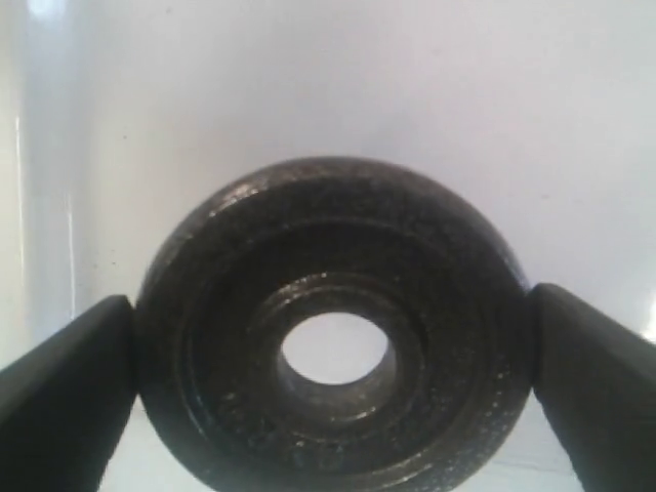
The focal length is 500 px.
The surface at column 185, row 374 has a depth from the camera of 4.1 inches.
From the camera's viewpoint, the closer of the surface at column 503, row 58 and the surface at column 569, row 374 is the surface at column 569, row 374.
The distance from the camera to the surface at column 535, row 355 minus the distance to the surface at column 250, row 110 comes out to -2.4 inches.
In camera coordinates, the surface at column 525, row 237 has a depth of 6.9 inches.
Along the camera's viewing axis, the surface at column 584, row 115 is 6.5 inches out.
